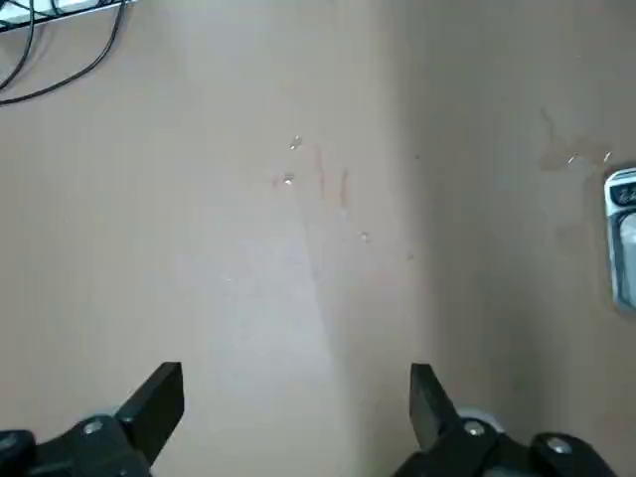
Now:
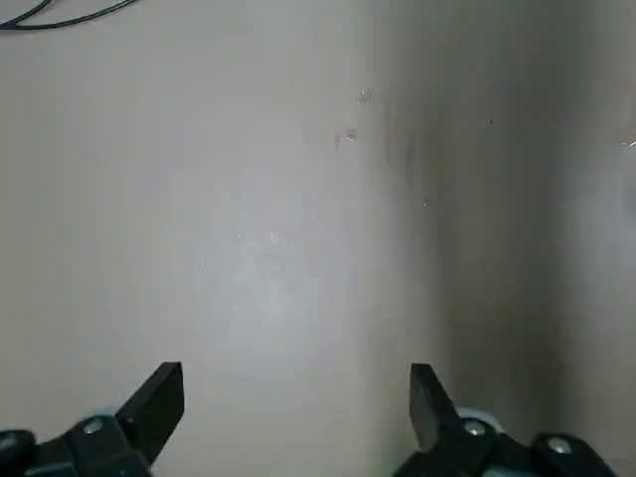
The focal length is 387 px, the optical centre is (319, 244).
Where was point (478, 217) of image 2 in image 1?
[414, 248]
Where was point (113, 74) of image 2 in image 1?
[77, 134]
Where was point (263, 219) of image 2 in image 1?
[215, 258]
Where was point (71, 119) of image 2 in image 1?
[42, 176]
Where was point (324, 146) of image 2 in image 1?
[265, 189]
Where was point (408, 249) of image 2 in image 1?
[351, 282]
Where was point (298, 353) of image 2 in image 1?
[255, 383]
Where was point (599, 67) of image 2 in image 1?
[515, 104]
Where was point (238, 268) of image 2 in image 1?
[195, 304]
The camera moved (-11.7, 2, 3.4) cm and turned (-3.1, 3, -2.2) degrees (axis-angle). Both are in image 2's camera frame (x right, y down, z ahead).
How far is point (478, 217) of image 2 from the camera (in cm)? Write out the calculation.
In image 1: (414, 248)
Lens distortion: small
Corrected for the turn = (414, 248) rotated by (3.1, -3, 2.2) degrees = (393, 230)
Shift in x = 393 − 478 = -85 px
Pixels from centre = 393 − 319 = 74 px
Depth = (focal length × move right − pixels from centre × move ahead) / shift = (387 × (-11.7) − 74 × 3.4) / (-85) = (-4527.9 − 251.6) / (-85) = -4779.5 / (-85) = 56.2 cm
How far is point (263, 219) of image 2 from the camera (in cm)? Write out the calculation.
In image 1: (215, 258)
Lens distortion: small
Corrected for the turn = (215, 258) rotated by (3.1, -3, 2.2) degrees = (193, 233)
Shift in x = 193 − 263 = -70 px
Pixels from centre = 193 − 319 = -126 px
Depth = (focal length × move right − pixels from centre × move ahead) / shift = (387 × (-11.7) − (-126) × 3.4) / (-70) = (-4527.9 − (-428.4)) / (-70) = -4099.5 / (-70) = 58.6 cm
